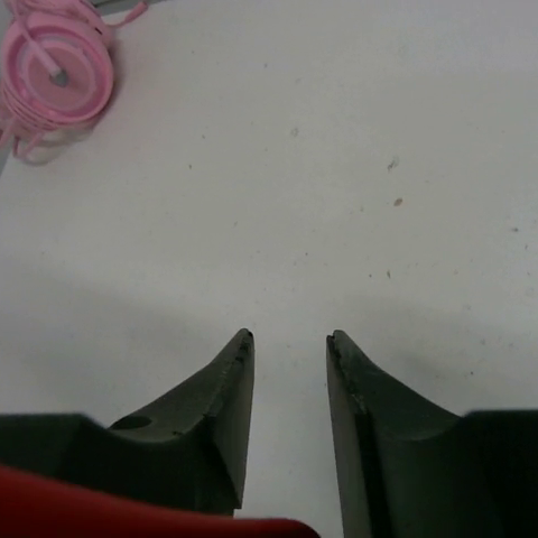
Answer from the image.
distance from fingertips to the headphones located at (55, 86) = 42.8cm.
